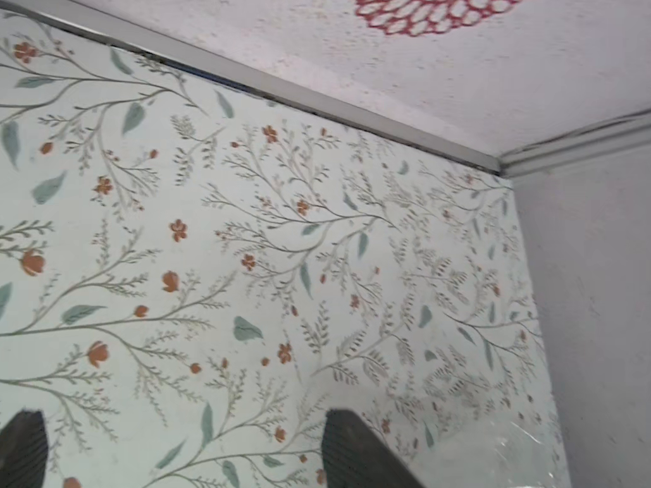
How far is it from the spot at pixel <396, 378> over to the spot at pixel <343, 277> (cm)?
11.7 centimetres
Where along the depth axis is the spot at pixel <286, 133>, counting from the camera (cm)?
44.2 centimetres
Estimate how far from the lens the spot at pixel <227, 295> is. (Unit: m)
0.359 metres
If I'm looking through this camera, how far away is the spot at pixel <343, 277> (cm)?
46.9 centimetres
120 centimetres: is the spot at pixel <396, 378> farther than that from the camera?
no
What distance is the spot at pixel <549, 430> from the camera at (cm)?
72.2 centimetres
